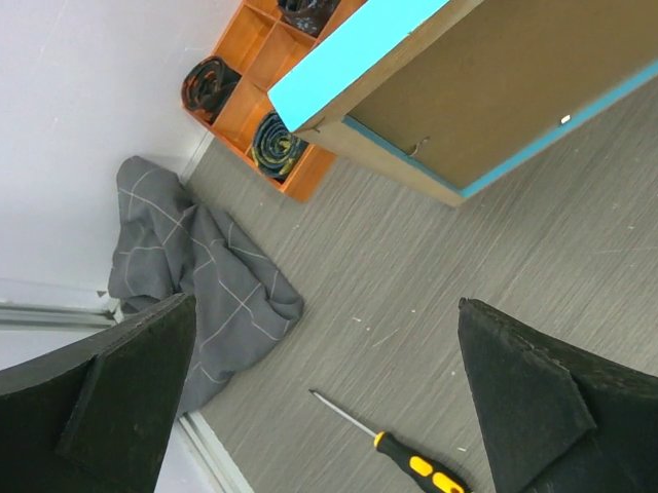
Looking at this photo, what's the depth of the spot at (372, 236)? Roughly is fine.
505 mm.
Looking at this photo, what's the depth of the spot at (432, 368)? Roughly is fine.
442 mm.
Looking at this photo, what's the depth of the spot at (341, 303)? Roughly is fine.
510 mm.
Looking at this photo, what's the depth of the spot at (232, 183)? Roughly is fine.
641 mm.
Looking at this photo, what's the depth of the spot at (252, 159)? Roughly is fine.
572 mm.
